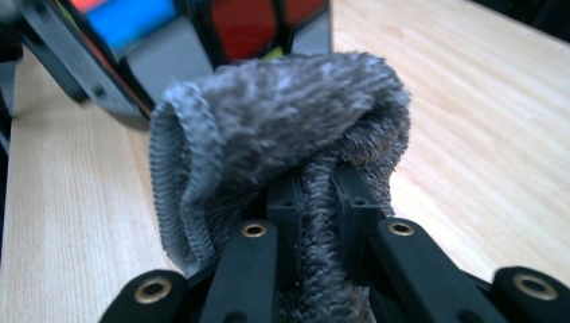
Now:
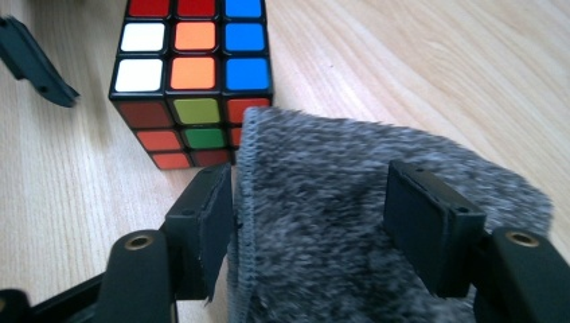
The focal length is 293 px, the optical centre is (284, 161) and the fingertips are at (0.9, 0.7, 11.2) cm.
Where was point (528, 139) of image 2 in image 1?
[470, 199]
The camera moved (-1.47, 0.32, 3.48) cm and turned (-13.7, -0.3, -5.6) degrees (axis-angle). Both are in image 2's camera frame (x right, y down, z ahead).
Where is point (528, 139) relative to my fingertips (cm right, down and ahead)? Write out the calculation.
Match in image 1: (470, 199)
Lens distortion: small
Corrected for the turn = (470, 199) rotated by (13.7, 0.3, 5.6) degrees = (469, 147)
Disparity in x = 469 − 528 = -59 px
Pixels from centre = 469 − 284 = 185 px
Depth = (focal length × move right − pixels from centre × move ahead) ÷ disparity = (293 × (-1.47) − 185 × 3.48) ÷ (-59) = (-430.71 − 643.8) ÷ (-59) = -1074.51 ÷ (-59) = 18.2 cm
Right of the camera ≈ 15.3 cm
Down from the camera ≈ -1.4 cm
From the fingertips = (right, down, depth) − fingertips = (15.3, -1.4, 18.2) − (0.9, 0.7, 11.2) = (14.4, -2.1, 7.0) cm
If I closed now, would that point be between the fingertips? no
